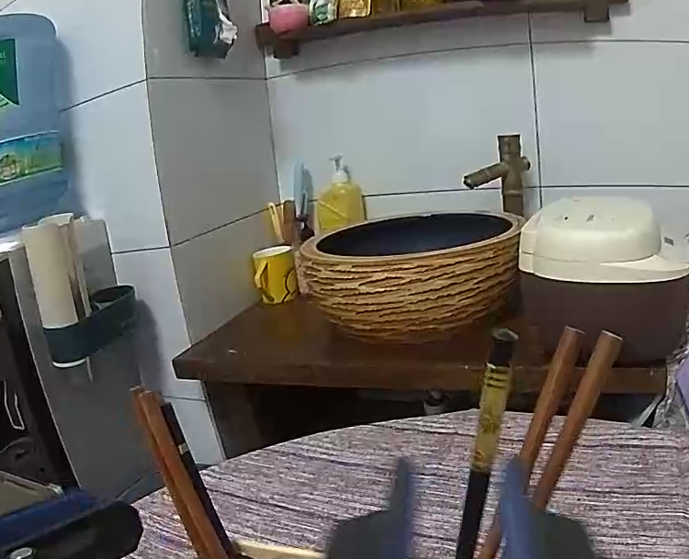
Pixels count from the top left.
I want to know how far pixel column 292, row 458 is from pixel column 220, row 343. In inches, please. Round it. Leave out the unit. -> 18
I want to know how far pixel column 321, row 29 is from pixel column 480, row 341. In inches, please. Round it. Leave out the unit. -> 28
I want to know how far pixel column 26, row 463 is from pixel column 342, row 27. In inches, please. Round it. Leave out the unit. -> 42
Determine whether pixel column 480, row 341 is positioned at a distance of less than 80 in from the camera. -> yes
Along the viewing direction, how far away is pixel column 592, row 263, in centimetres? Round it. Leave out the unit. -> 63
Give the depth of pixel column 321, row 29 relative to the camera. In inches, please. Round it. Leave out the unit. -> 43
